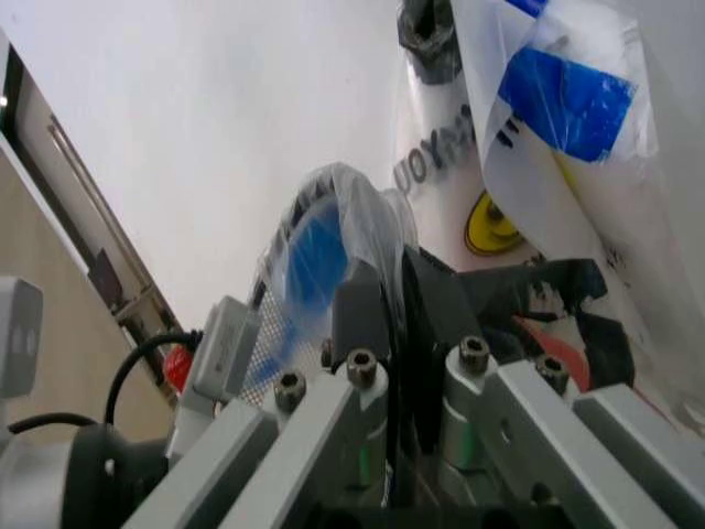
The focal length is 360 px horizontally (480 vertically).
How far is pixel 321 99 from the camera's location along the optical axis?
0.482 m

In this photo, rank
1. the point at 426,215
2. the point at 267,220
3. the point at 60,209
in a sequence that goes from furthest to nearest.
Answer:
the point at 60,209 → the point at 267,220 → the point at 426,215

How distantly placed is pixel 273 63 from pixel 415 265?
0.449 metres

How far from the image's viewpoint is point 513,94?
29.4 cm

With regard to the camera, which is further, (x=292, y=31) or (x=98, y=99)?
(x=98, y=99)

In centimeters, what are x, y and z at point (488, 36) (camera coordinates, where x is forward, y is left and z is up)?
(27.5, -10.6, 13.4)

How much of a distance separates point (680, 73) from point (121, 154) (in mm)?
887

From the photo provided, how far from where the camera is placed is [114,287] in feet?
12.109

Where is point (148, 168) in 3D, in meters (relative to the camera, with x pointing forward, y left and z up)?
(0.718, 0.413, 0.152)

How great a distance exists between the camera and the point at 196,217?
0.702m

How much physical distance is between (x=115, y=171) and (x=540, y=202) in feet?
2.751

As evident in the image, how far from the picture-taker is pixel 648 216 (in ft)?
0.889

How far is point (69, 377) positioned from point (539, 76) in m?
2.070

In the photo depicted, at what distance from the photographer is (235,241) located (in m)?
0.675

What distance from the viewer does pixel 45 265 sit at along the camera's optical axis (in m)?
1.732

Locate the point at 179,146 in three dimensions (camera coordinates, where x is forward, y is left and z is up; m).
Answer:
(0.650, 0.317, 0.167)

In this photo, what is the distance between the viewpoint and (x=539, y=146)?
0.324 metres

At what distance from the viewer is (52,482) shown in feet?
0.491

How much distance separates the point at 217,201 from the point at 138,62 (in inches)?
8.79

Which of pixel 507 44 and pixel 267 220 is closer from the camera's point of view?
pixel 507 44

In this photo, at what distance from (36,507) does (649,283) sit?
0.414 meters

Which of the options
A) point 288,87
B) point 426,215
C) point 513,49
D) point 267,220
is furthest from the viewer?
point 267,220

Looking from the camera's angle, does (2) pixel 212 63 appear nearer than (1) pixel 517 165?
No
